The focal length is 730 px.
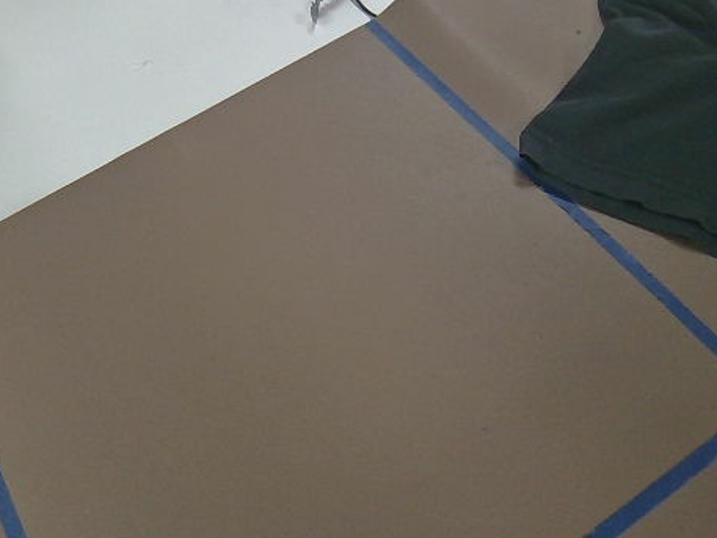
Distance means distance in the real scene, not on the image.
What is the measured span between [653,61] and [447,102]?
6.08 inches

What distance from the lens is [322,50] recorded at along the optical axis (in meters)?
0.593

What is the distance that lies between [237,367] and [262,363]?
1.6cm

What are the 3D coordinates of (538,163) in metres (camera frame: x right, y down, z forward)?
(0.126, -0.074, 0.521)

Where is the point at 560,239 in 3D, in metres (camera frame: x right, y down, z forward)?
(0.134, -0.020, 0.495)

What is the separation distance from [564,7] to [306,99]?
0.227 meters

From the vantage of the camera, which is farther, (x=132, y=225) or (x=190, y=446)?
(x=132, y=225)

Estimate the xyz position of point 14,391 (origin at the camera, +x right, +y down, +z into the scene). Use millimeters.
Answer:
(-222, 79, 460)

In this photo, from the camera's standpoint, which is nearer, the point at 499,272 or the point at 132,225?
the point at 499,272

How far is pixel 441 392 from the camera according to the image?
0.445 meters

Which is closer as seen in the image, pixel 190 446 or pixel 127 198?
pixel 190 446

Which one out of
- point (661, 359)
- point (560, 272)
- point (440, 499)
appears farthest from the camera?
point (560, 272)

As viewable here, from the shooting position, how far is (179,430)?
1.450 feet

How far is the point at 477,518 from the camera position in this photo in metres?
0.408

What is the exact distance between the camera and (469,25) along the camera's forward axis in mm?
599

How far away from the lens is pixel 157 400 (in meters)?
0.452

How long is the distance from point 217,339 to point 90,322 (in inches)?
3.54

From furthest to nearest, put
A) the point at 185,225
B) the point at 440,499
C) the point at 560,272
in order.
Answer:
the point at 185,225
the point at 560,272
the point at 440,499

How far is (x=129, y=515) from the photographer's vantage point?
1.372 feet

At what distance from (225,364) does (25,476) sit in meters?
0.137

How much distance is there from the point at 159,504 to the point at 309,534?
0.296ft

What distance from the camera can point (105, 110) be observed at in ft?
2.342

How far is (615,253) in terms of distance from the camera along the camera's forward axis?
487 millimetres
